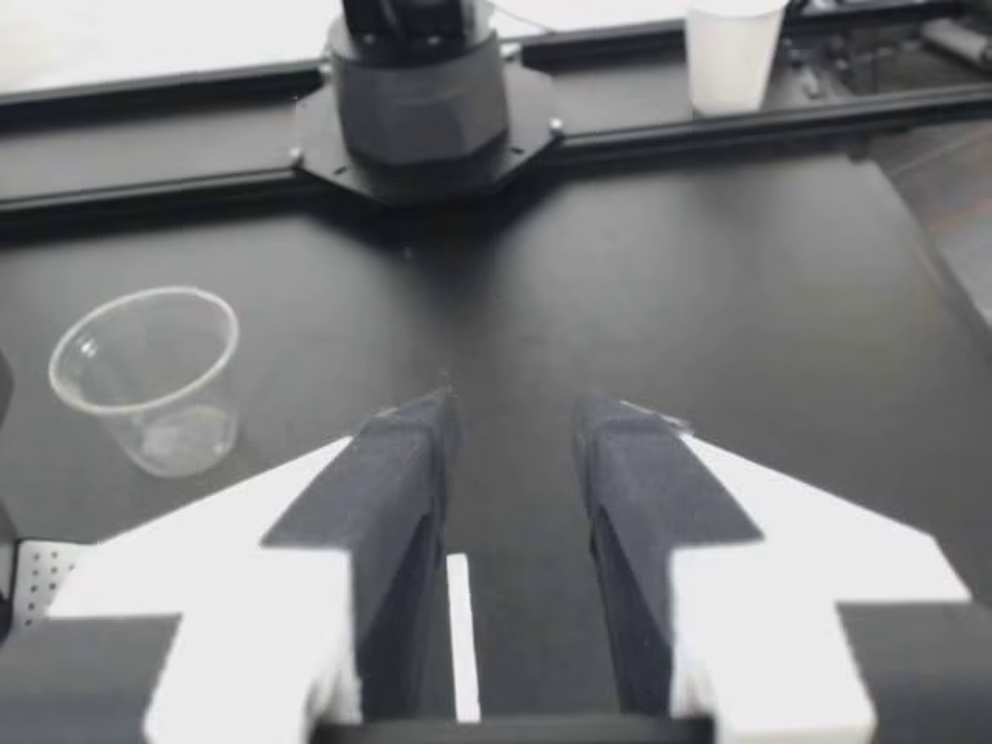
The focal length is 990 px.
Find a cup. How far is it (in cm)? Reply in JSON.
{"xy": [148, 382], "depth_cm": 55.3}
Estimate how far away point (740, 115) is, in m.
0.73
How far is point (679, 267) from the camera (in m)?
0.62
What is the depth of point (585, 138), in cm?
70.7
